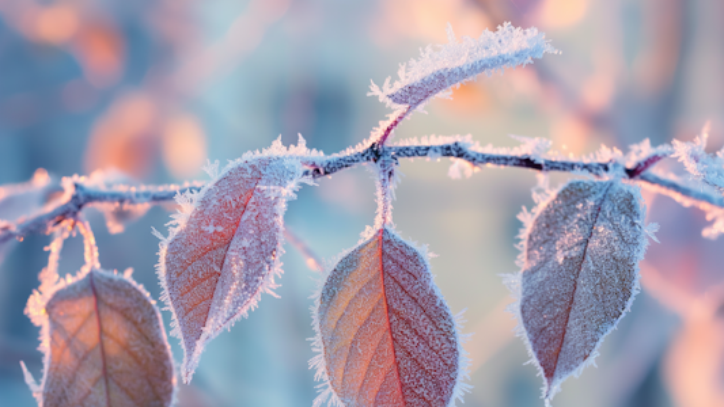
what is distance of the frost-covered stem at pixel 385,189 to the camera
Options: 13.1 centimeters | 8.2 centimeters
13.1 centimeters
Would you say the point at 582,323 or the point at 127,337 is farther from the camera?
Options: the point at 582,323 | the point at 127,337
the point at 127,337
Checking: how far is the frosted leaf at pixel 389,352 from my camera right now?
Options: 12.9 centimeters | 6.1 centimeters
12.9 centimeters
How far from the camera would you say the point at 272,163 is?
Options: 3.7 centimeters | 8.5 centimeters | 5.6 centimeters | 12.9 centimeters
12.9 centimeters
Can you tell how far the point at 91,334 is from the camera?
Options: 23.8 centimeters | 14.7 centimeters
14.7 centimeters
